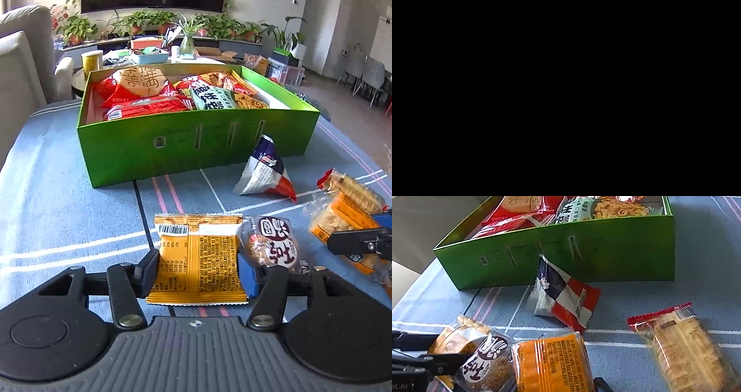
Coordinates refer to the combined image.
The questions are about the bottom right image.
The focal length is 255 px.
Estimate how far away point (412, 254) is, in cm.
78.9
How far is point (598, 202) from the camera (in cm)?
27.5
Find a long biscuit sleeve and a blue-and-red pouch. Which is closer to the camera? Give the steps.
Long biscuit sleeve: pixel (693, 357), depth: about 14.5 cm
Blue-and-red pouch: pixel (562, 299), depth: about 21.0 cm
Compare the depths: 14.5 < 21.0
Closer: long biscuit sleeve
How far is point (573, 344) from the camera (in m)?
0.136
